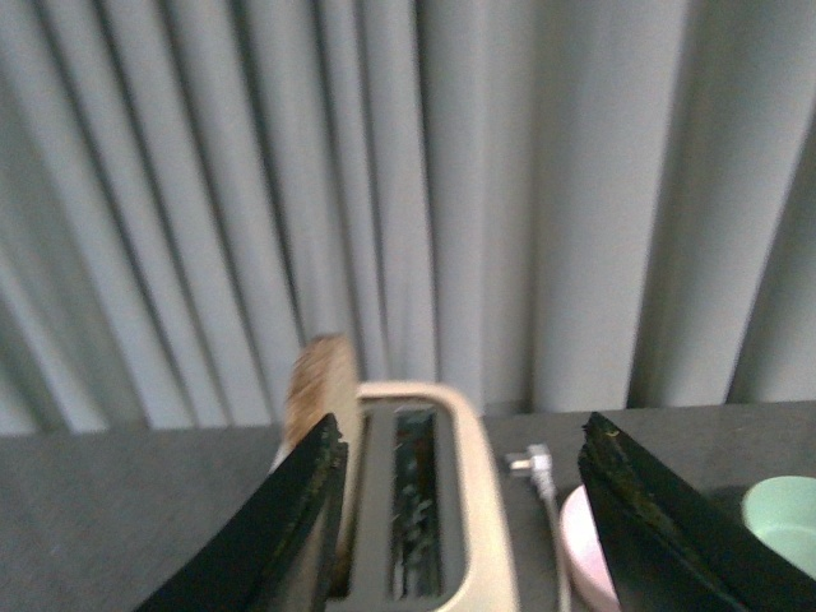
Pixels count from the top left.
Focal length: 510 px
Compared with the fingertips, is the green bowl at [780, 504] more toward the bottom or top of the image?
bottom
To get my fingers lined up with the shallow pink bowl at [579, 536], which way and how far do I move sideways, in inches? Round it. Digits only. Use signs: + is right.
+5
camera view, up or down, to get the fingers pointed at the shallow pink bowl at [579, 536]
down
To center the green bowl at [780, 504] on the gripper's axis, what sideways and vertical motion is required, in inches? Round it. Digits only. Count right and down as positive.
+11, +10
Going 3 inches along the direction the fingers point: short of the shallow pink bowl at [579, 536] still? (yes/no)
yes
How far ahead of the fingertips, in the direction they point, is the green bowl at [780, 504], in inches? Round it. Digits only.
8
